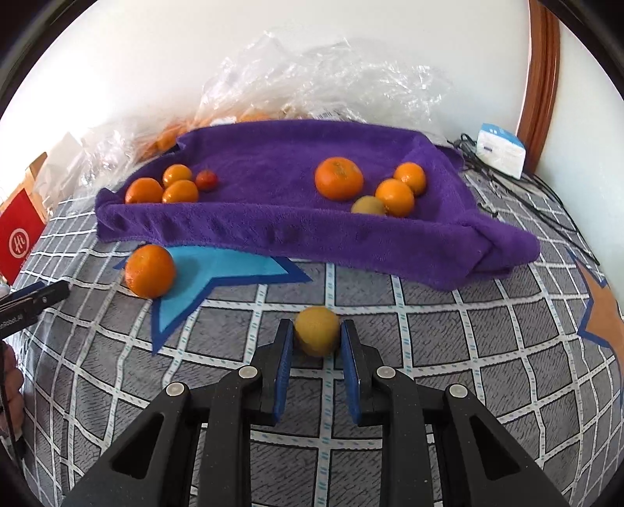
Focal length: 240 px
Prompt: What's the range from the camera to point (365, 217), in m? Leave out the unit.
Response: 0.137

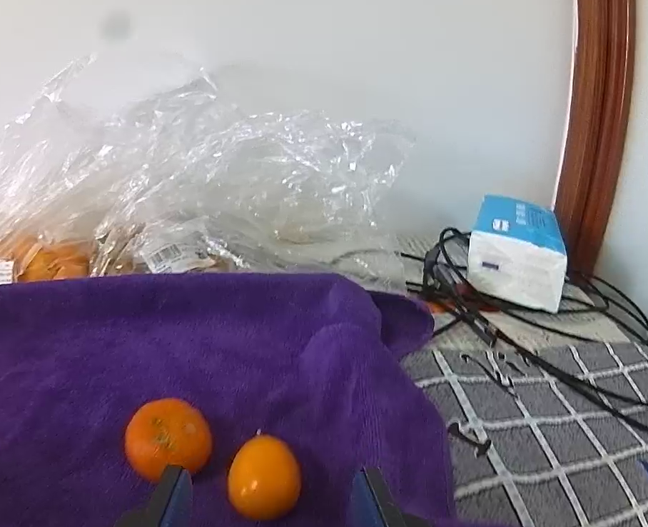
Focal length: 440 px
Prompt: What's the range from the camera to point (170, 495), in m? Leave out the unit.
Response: 0.085

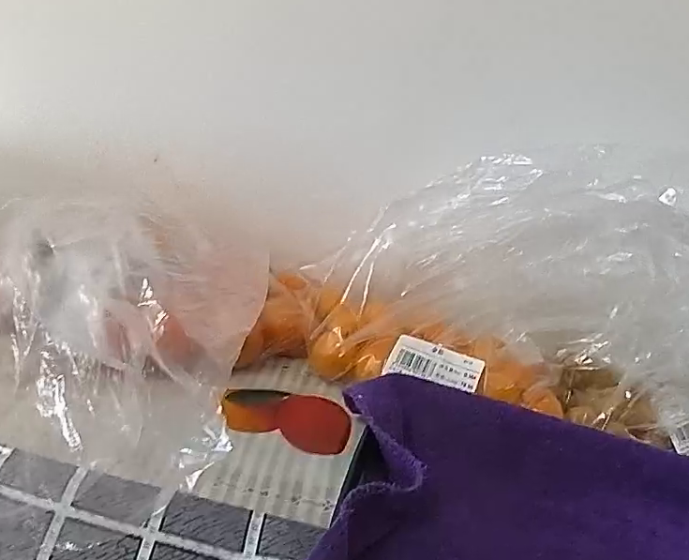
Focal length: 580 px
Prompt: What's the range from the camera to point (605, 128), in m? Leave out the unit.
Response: 0.387

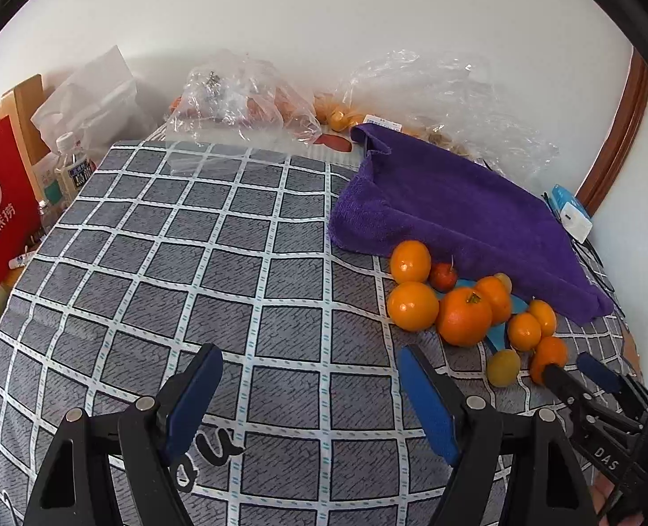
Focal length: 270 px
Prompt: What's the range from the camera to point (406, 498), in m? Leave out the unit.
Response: 0.098

